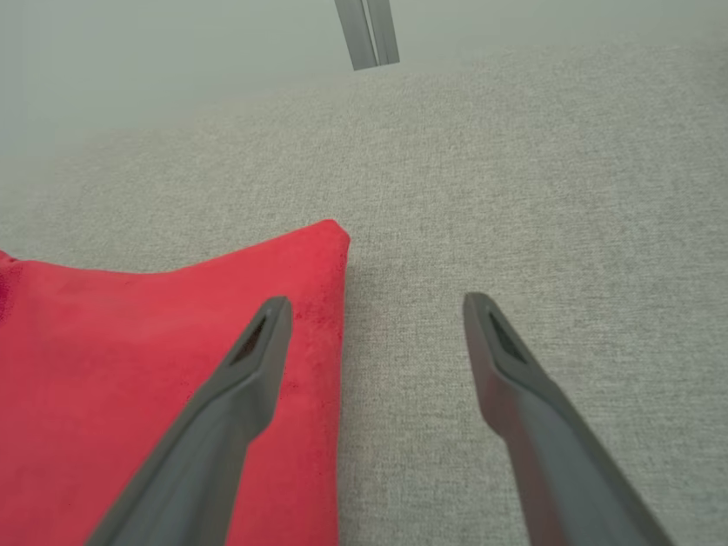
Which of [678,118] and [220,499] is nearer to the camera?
[220,499]

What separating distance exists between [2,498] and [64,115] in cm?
89.5

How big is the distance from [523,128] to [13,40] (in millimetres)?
893

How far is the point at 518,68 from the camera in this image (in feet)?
1.011

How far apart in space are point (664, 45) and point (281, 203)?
0.280 m

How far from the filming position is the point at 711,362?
0.148 meters

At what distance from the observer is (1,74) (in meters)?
0.761

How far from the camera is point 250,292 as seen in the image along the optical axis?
179 mm

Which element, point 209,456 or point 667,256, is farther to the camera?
point 667,256

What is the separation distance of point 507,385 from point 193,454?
5.5 cm

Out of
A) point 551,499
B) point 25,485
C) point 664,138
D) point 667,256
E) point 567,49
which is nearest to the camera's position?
point 551,499

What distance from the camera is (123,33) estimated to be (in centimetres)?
67.5

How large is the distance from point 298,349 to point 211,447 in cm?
9.1

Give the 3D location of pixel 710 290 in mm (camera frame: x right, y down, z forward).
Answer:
(134, 7, 163)

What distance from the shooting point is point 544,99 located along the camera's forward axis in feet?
0.877

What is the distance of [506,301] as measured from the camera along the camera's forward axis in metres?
0.180

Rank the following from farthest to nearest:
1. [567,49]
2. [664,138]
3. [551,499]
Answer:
[567,49] → [664,138] → [551,499]

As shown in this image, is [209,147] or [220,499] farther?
[209,147]

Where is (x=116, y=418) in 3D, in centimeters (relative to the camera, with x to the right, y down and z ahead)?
(-9.2, 5.5, 15.8)

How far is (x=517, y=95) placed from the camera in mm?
279

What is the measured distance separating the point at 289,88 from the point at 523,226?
275 millimetres

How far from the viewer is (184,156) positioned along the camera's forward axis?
0.334m

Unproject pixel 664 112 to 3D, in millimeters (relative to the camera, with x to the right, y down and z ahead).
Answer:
(166, -89, 234)
